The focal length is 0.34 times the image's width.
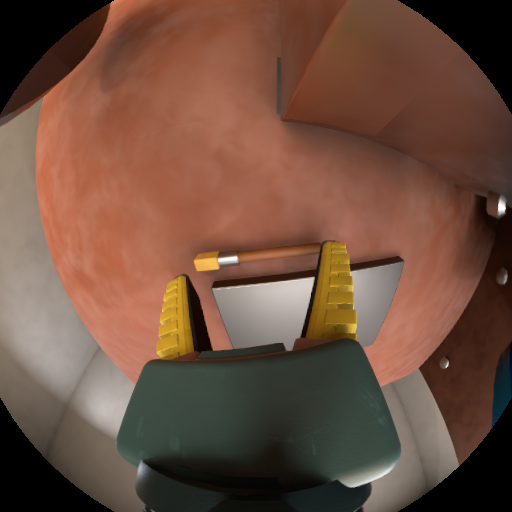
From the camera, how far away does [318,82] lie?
0.047m

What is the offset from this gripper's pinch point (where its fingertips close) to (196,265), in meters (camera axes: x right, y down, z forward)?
(-0.052, -0.006, 0.011)

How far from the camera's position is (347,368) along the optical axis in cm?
3.4

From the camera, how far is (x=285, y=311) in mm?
179

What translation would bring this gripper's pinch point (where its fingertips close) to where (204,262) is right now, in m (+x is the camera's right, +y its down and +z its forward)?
(-0.044, -0.008, 0.010)

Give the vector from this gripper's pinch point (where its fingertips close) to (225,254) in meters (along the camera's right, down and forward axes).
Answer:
(-0.026, -0.015, 0.012)

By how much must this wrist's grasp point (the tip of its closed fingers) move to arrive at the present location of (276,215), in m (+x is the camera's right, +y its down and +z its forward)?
(0.018, -0.049, 0.009)

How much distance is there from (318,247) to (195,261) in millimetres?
109

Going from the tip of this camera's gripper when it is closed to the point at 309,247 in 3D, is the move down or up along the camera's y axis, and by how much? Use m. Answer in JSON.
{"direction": "up", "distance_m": 0.021}

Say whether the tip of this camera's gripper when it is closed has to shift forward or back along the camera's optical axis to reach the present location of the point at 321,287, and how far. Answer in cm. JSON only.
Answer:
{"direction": "back", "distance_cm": 5.8}

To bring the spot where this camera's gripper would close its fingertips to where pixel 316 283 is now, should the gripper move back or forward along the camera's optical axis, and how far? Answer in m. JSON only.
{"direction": "back", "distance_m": 0.051}

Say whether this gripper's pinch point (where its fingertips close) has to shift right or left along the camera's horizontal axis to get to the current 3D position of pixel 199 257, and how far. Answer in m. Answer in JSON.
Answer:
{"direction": "left", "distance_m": 0.050}

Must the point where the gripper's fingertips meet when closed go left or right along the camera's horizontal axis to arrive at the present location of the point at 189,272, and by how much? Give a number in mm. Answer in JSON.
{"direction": "left", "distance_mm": 69}

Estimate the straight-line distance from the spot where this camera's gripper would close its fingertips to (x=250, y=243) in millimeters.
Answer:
33

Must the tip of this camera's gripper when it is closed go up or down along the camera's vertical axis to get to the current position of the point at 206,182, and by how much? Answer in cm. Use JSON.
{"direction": "up", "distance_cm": 7.6}

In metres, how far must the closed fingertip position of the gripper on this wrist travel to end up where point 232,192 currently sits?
0.070

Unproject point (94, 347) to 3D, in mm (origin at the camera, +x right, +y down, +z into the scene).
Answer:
(-2385, 1352, 1561)

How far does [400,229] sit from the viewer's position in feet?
0.497
